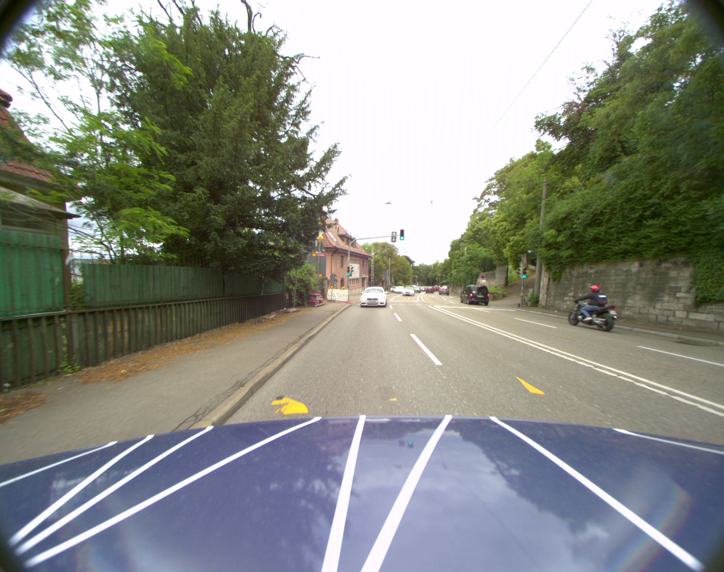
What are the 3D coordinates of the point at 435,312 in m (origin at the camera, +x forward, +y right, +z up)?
(13.98, 3.93, -1.33)

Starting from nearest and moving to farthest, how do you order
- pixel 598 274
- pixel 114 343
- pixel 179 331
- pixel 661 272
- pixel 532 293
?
pixel 114 343
pixel 179 331
pixel 661 272
pixel 598 274
pixel 532 293

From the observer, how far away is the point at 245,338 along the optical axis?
7.15 metres

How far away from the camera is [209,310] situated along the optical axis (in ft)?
23.1

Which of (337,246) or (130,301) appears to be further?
(337,246)

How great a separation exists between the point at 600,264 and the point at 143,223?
1874 cm

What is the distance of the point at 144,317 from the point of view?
504 cm

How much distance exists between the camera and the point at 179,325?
594 cm

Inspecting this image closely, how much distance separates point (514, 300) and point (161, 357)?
26.7m

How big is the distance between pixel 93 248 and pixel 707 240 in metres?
17.4

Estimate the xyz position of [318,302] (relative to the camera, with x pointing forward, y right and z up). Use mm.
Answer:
(16429, -2894, -859)

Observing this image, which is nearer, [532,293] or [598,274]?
[598,274]

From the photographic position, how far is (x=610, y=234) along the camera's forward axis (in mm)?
12209

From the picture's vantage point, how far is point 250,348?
6.11m

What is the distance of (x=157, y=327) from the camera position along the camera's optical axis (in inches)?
210

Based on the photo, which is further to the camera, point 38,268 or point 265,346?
point 265,346

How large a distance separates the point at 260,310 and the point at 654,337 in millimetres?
14117

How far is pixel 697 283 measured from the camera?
8.98 meters

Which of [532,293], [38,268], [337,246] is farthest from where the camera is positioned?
[337,246]

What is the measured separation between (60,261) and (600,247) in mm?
19041

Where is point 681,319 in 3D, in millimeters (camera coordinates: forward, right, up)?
(9618, 12026, -1175)

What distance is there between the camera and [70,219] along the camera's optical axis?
6865mm

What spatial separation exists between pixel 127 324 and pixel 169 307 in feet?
3.39
